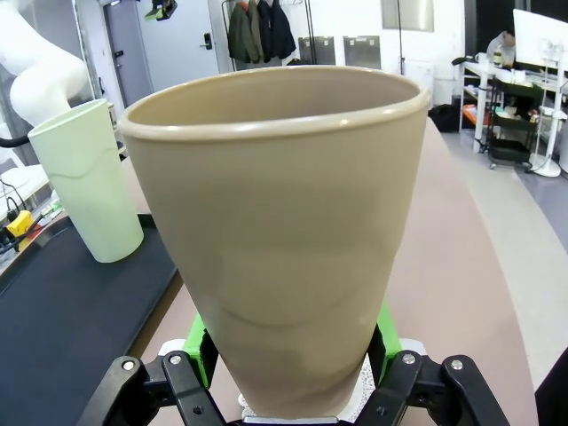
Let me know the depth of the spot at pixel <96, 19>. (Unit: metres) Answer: 3.472 m
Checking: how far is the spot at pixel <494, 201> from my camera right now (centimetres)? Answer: 174.8 cm
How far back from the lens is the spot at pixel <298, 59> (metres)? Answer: 3.438 m
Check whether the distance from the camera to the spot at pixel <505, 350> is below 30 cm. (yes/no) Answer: yes
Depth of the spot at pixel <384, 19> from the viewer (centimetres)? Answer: 300.0 cm
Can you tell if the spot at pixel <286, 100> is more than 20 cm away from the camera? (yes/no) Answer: no
